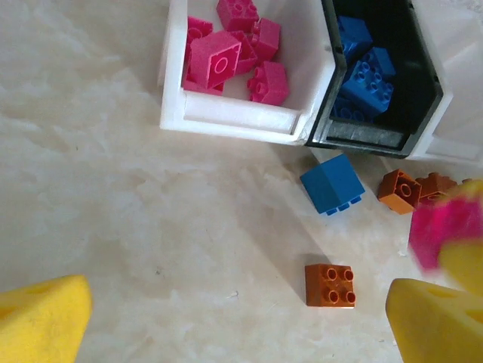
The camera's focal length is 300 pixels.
Q: Compare the blue lego located at <333, 185> with the pink brick located at <238, 14>: which one is closer to the camera?
A: the blue lego
Q: I'm curious how wide the blue lego located at <333, 185> is.
A: roughly 4.3 cm
Q: will need to grip the orange-brown lego located at <329, 287>, how wide is it
A: roughly 3.6 cm
